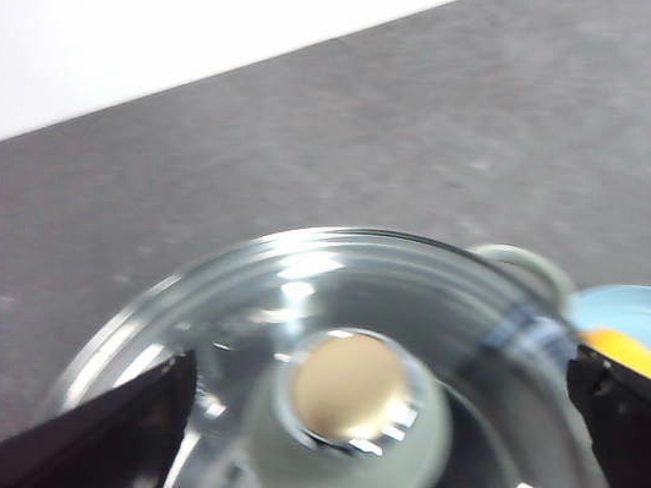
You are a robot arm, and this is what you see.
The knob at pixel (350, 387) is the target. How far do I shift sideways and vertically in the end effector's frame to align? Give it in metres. 0.011 m to the left; 0.031 m down
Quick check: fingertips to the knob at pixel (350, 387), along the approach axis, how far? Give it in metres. Approx. 0.037 m
